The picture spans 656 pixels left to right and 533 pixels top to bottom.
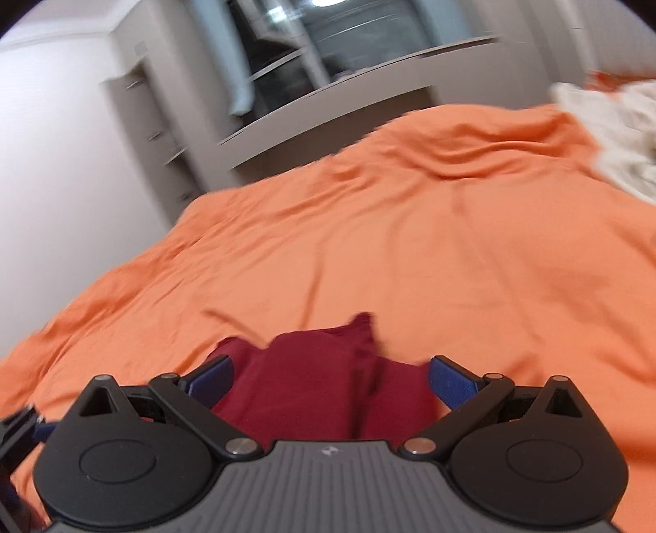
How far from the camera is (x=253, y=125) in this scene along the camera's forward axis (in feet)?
5.519

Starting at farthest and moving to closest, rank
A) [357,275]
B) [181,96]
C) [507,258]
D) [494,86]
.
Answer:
[181,96] → [494,86] → [357,275] → [507,258]

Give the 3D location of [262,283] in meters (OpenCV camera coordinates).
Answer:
(-0.121, -0.004, 0.523)

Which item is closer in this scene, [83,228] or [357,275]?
[357,275]

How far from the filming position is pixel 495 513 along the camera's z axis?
3.6 centimetres

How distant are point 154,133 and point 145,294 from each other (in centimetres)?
183.4

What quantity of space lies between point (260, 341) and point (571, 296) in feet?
1.146

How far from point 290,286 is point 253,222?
596mm

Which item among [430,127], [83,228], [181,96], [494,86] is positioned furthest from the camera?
[181,96]

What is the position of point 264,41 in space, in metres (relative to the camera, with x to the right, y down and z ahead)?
(-0.440, -1.593, 1.467)

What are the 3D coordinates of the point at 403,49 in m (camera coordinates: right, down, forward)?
(0.583, -1.919, 1.860)

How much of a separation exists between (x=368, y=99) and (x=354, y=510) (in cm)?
177.7

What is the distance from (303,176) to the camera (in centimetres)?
95.9

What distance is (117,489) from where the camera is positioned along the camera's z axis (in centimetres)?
3.6

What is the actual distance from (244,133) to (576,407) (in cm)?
205.0

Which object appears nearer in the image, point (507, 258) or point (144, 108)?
point (507, 258)

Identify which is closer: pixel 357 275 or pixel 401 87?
pixel 357 275

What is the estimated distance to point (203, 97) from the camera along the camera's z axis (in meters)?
1.710

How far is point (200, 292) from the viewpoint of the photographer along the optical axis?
59.8 centimetres

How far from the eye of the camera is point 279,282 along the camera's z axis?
0.499 metres

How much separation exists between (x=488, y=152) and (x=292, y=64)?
222.6cm

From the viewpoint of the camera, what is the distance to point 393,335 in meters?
0.291

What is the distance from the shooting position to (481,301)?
26.3cm
